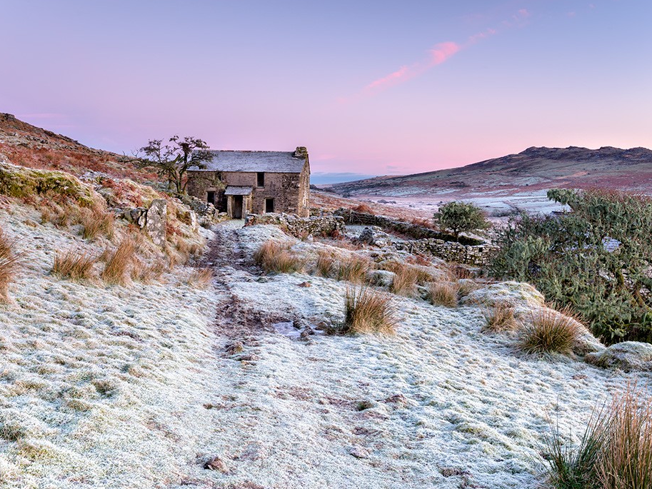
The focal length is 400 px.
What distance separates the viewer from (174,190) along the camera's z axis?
32416 mm

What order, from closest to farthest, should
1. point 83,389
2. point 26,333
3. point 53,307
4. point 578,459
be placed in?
point 578,459, point 83,389, point 26,333, point 53,307

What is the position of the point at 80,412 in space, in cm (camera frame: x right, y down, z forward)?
(-190, 130, 305)

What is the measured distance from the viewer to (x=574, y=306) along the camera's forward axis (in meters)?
10.4

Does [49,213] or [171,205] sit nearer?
[49,213]

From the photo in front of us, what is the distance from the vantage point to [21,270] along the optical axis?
588cm

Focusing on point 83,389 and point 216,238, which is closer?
point 83,389

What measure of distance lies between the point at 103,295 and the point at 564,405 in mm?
6543

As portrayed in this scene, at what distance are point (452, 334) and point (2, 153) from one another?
22019 mm

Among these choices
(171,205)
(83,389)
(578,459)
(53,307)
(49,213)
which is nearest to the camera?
(578,459)

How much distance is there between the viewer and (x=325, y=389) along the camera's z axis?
455 cm

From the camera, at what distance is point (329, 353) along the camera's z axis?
5.78 metres

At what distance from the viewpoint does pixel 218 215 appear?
91.8ft

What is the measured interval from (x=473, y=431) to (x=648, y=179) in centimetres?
8729

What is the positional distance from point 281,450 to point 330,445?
0.45 meters

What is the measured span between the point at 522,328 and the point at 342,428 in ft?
17.4

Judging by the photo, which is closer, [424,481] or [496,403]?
[424,481]

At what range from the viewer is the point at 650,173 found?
78.2 m

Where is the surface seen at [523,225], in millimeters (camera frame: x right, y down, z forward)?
(7036, -657, 14293)

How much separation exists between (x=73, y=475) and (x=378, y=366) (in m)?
3.72

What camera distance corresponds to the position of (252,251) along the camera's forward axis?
14.3 meters

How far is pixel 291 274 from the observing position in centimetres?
1070

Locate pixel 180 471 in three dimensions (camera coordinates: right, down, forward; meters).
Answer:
(-0.99, 1.54, 2.68)
